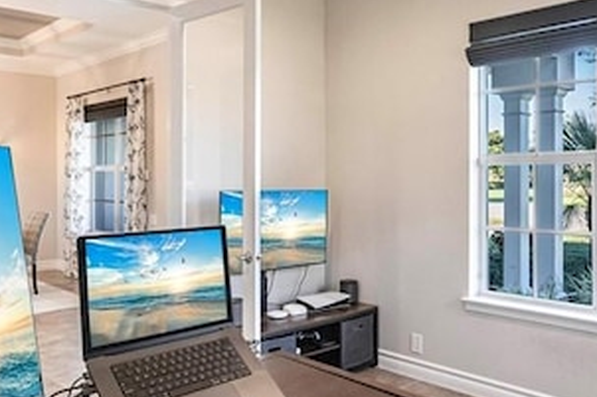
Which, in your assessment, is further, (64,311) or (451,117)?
(64,311)

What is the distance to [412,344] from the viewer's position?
395 centimetres

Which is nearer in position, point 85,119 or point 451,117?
point 451,117

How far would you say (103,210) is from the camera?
7188 millimetres

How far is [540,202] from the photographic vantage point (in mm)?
3375

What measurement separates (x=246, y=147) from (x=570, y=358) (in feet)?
6.92

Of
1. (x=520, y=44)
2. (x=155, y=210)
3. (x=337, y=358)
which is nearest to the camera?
(x=520, y=44)

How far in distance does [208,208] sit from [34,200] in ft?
16.5

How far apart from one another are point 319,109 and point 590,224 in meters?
2.11

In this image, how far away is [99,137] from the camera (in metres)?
7.22

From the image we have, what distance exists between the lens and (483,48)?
3.42 meters

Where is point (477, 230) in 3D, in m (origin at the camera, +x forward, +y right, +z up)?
(3.62, 1.13, -0.20)

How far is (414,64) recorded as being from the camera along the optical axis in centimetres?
385

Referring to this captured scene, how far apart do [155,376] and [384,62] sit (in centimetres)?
327

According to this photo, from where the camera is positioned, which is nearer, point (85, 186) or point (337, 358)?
point (337, 358)

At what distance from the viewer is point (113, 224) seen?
6.98 meters

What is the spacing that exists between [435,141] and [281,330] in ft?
5.08

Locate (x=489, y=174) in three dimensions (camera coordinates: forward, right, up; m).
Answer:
(3.60, 1.21, 0.15)

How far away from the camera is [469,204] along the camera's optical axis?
11.8 ft

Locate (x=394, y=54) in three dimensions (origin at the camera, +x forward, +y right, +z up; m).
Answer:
(3.98, 0.67, 1.00)

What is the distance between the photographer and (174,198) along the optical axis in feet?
11.6

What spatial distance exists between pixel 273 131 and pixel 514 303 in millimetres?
1983

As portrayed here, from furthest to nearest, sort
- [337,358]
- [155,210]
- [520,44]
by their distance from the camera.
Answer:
1. [155,210]
2. [337,358]
3. [520,44]
